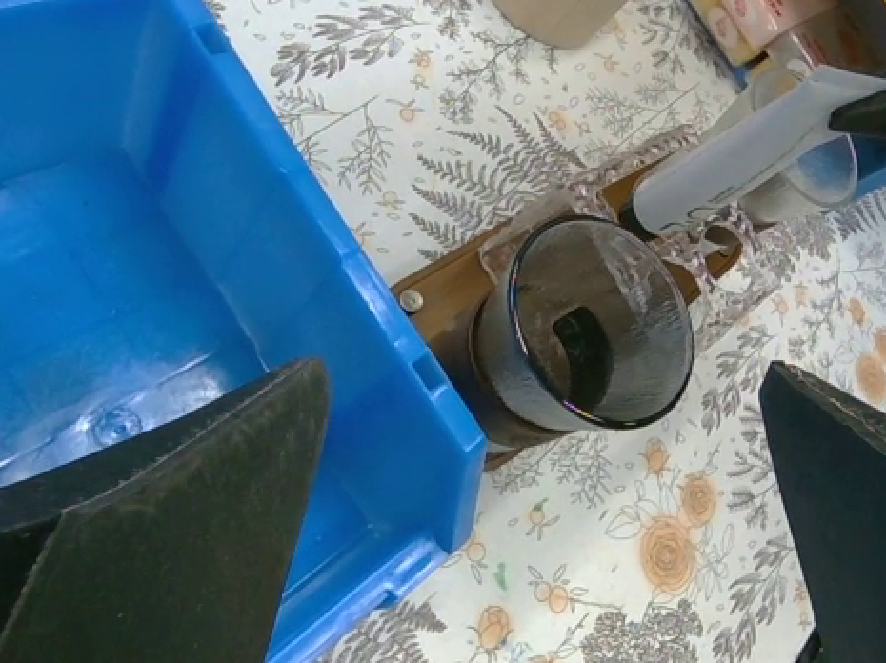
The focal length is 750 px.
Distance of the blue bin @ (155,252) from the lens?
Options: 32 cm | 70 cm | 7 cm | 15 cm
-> 32 cm
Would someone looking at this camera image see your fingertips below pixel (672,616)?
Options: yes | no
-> no
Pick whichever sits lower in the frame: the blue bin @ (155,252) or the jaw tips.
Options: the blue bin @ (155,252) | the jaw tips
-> the jaw tips
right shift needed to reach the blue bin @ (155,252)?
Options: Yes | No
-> No
